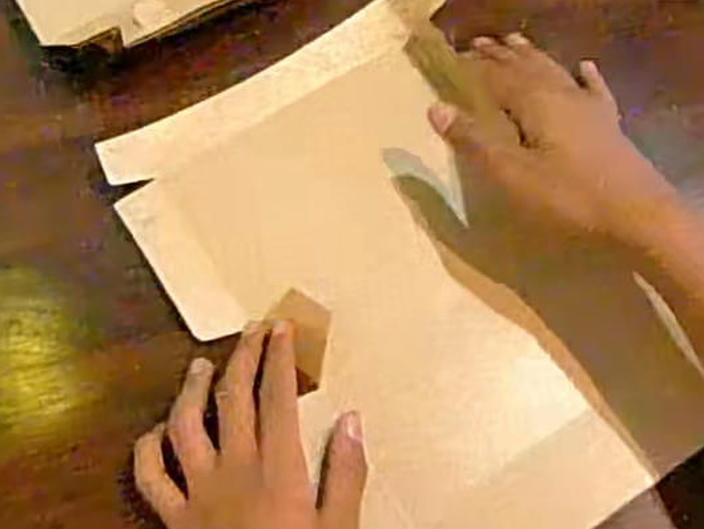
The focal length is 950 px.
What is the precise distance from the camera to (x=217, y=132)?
57.6 centimetres

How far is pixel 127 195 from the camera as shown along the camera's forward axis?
0.56 meters

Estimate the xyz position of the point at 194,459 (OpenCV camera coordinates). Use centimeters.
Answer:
(-7.7, 9.5, 47.3)

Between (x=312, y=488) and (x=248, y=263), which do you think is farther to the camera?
(x=248, y=263)

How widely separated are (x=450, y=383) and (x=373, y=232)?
3.95 inches

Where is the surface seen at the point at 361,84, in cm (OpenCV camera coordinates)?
(0.6, -11.0, 58.0)

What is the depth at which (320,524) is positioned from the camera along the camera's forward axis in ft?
1.55

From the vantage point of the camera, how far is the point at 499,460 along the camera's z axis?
49.1 centimetres

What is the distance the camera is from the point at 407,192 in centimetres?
55.6

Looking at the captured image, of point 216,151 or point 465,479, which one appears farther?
point 216,151

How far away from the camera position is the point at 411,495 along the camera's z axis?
486 millimetres

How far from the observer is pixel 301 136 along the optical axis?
57.7 centimetres

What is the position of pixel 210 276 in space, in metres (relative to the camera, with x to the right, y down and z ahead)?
(-0.079, 0.007, 0.542)

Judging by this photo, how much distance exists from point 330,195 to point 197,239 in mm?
81

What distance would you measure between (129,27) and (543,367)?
311 mm

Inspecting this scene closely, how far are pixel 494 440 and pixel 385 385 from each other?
0.07m

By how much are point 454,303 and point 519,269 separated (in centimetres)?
4.1

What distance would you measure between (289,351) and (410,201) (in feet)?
0.39

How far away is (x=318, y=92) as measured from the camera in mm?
584

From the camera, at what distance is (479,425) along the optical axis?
1.641 feet

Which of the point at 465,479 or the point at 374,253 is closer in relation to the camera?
the point at 465,479
